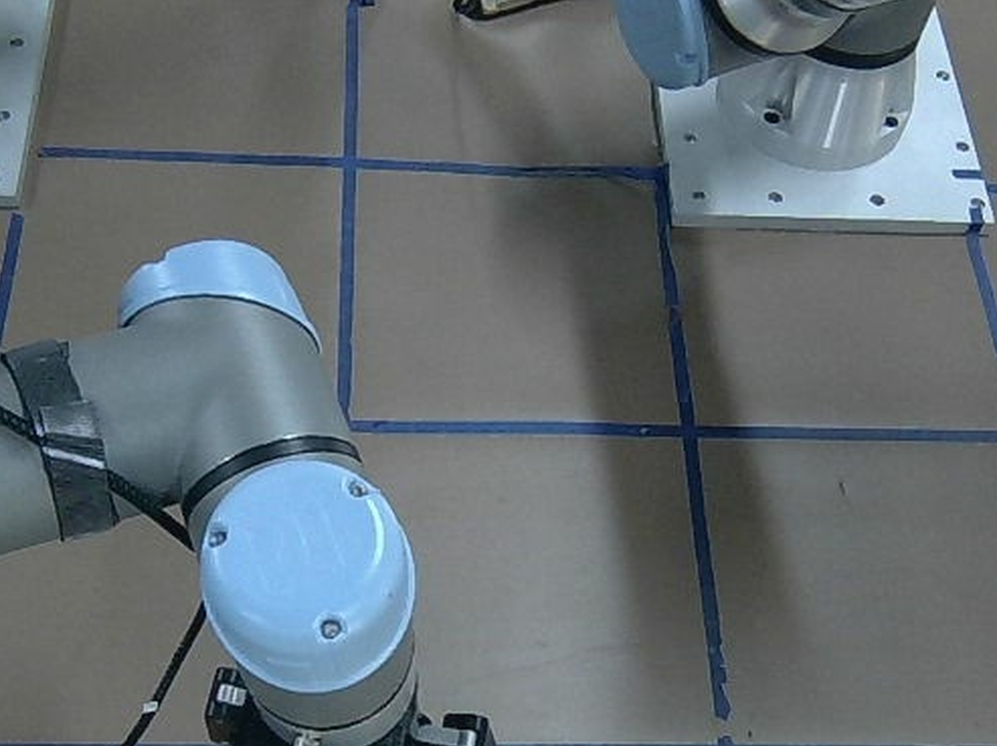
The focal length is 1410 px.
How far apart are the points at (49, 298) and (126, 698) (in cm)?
32.3
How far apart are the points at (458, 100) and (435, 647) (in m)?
0.490
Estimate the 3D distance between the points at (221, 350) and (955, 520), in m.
0.591
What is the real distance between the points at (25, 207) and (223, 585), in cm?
65.7
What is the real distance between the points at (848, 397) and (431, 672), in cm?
36.8
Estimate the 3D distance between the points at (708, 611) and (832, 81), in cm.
42.8
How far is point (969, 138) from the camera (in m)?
1.129
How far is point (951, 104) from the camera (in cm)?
114.5
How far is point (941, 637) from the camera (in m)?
0.910
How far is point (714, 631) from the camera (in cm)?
90.6
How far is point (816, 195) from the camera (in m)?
1.085
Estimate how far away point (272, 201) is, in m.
1.069
